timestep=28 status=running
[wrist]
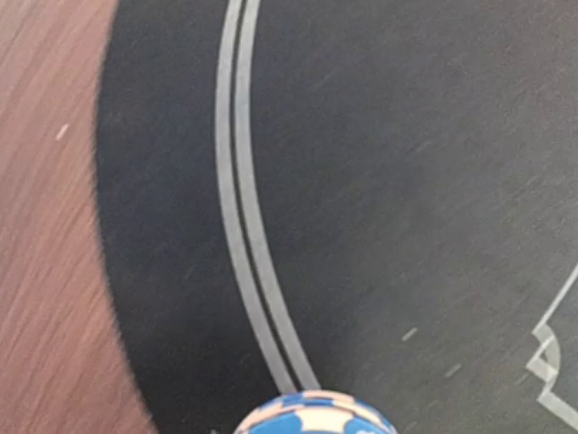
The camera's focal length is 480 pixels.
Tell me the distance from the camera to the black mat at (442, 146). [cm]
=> 12.6 cm
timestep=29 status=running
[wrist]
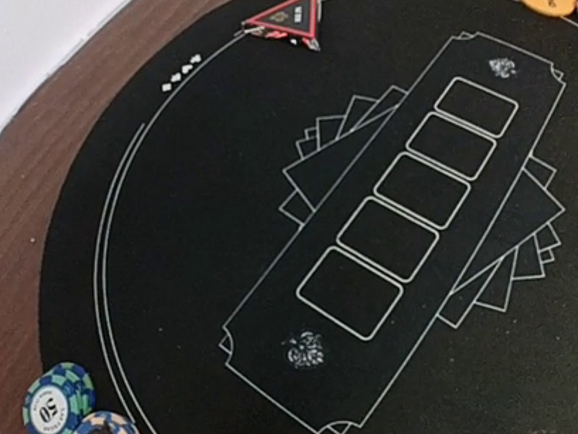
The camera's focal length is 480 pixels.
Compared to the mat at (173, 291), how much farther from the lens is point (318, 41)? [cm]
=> 7.3 cm
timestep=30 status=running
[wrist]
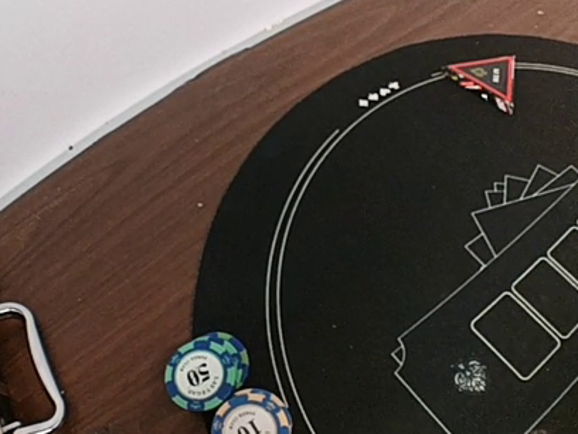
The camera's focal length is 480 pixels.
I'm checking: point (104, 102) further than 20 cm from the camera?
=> yep
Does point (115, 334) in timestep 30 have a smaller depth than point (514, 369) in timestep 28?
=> nope
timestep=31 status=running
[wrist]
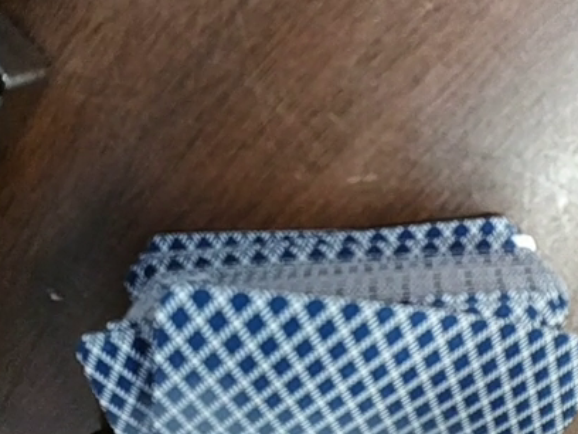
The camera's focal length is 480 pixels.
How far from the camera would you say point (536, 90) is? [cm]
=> 6.2 cm
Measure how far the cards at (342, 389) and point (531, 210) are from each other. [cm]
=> 4.1 cm
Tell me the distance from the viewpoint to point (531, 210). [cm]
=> 6.9 cm
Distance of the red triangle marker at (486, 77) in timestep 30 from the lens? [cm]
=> 35.0 cm
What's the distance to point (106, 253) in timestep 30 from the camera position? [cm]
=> 32.1 cm
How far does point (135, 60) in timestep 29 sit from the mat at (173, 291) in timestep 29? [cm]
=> 21.7 cm
